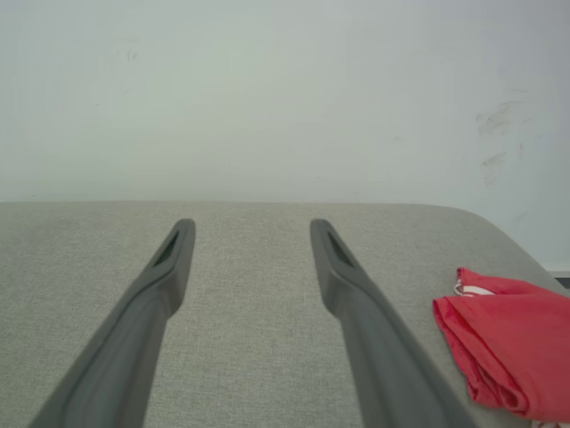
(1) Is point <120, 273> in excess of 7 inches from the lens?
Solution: Yes
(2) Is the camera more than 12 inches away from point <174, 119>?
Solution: Yes
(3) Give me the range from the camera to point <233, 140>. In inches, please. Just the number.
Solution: 25.0
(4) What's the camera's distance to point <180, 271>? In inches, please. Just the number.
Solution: 3.2
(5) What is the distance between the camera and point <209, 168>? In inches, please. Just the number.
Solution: 26.2
